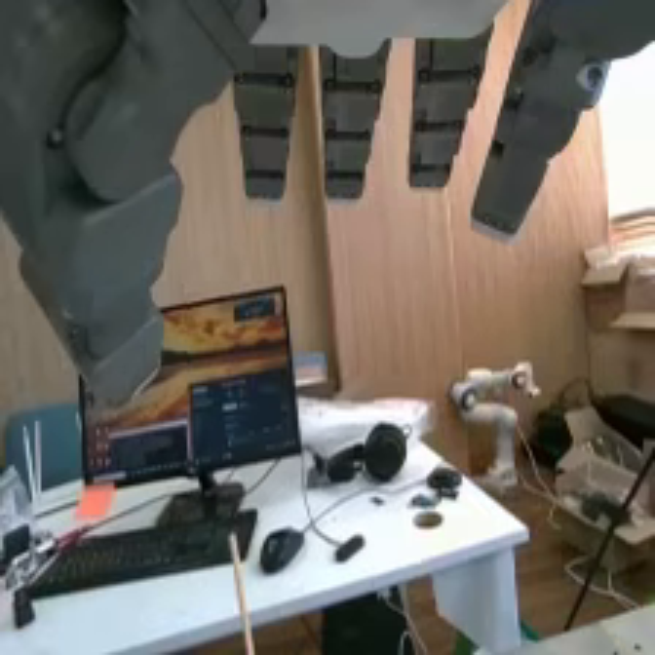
Input: Please verify whether the lens is less than 20 feet from point <431, 276>.
Output: yes
Input: Guess how far point <343, 270> is from the lens. Answer in feet.
Output: 8.1
Input: Distance from camera to point <562, 437>: does it exceed 20 feet?
Output: no
Input: I want to know how far point <372, 223> is from the camera. Answer in feet.
Output: 8.2
